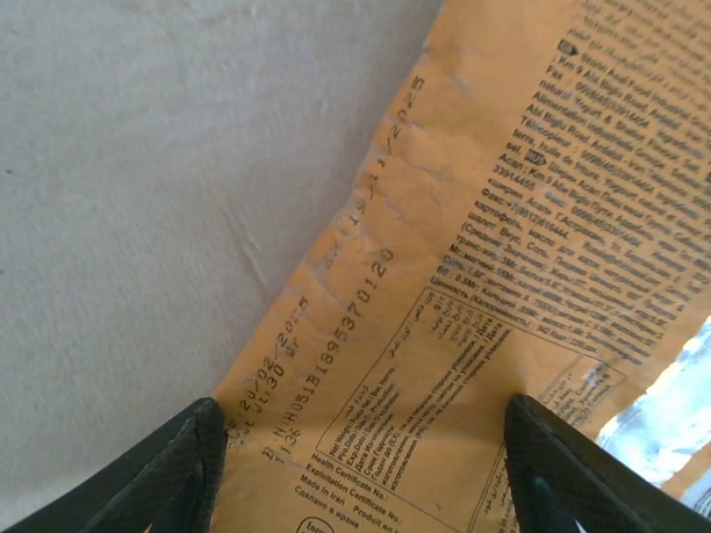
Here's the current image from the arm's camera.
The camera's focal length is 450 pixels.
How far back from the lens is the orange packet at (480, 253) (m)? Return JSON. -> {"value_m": 0.083}
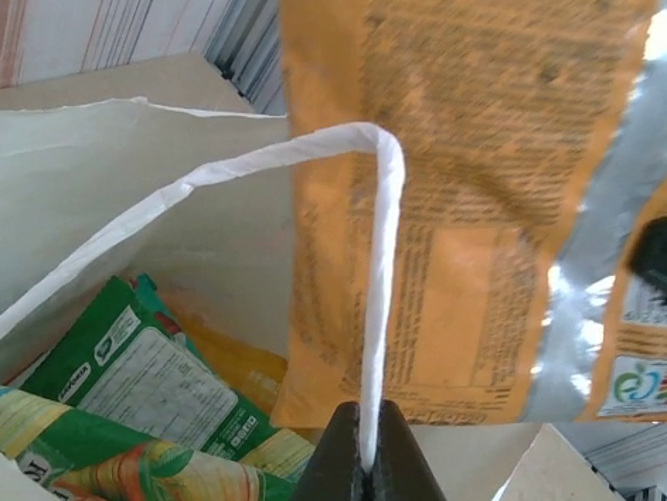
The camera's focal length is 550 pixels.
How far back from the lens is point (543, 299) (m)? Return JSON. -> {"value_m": 0.133}
